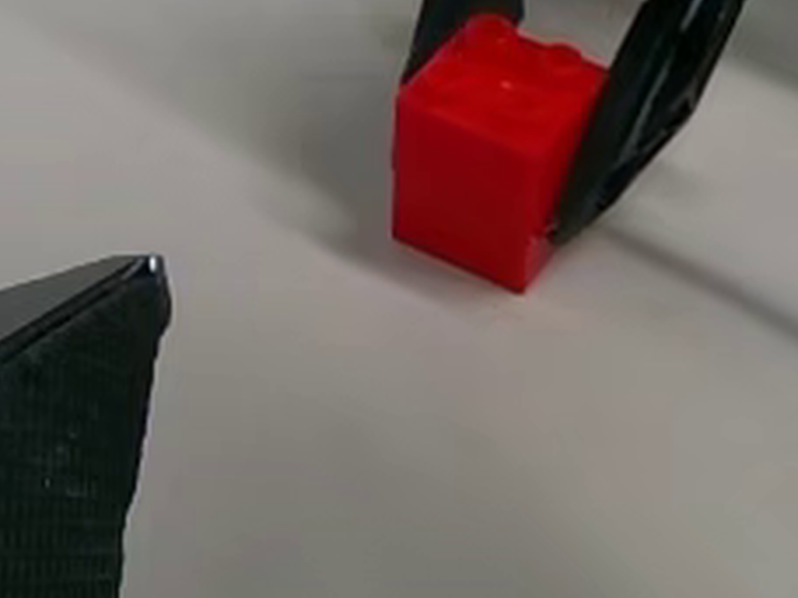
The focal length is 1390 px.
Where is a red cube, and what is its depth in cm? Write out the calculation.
Pixel: (491, 120)
Edges: (446, 261), (517, 34)
Size in the image = √((517 - 446)² + (261 - 34)²) = 238 px
Physical size ≈ 4.6 cm
Distance from the camera = focal length · physical size / size in the image = 1390 · 4.6 / 238 = 26.9 cm
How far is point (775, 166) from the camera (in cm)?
31.6
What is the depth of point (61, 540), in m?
0.081
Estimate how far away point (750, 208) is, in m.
0.301
